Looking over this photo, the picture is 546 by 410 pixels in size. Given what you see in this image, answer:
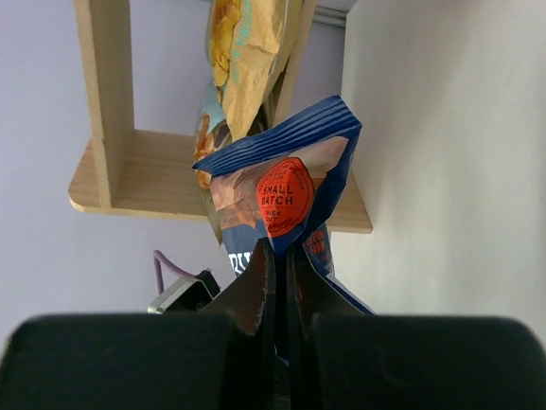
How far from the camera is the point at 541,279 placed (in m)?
0.312

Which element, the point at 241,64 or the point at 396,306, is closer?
the point at 241,64

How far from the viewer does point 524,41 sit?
35.0 cm

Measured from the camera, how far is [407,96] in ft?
1.814

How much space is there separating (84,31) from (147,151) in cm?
28.0

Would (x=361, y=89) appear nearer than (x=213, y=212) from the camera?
No

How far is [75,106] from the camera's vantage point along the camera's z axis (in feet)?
2.472

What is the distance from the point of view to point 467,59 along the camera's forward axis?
1.400 ft

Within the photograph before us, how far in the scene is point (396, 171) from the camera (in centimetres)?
56.9

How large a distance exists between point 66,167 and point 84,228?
0.128 m

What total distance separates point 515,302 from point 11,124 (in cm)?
87.0

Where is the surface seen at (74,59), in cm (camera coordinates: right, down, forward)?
(-40.0, -29.4, 75.2)

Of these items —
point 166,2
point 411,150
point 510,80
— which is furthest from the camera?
point 166,2

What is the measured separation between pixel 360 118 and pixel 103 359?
28.75 inches

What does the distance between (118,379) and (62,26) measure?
905 millimetres

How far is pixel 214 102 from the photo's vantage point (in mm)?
509

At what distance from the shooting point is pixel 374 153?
0.643m

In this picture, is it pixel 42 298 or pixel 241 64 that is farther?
pixel 42 298

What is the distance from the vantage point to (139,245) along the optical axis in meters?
0.776

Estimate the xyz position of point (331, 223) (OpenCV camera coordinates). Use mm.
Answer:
(99, 32, 623)

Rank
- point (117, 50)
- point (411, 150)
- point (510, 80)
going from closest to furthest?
1. point (510, 80)
2. point (117, 50)
3. point (411, 150)

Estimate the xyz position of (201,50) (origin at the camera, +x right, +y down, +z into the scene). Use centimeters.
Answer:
(-15.4, -33.2, 79.7)

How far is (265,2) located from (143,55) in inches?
20.41
